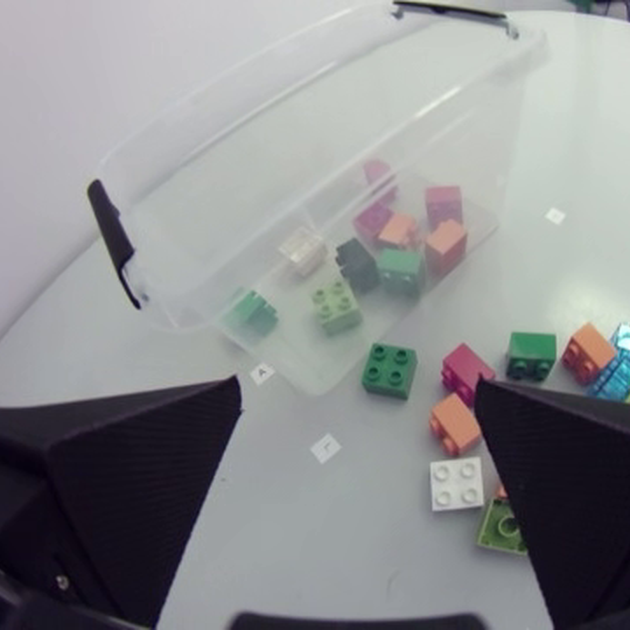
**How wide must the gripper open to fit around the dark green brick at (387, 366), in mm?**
Somewhere near 35 mm.

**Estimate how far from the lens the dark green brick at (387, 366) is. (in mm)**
It's 271 mm away.

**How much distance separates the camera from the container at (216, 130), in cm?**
Roughly 27.5 cm from the viewpoint.

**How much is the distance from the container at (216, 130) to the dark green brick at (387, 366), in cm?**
My estimate is 21.8 cm.

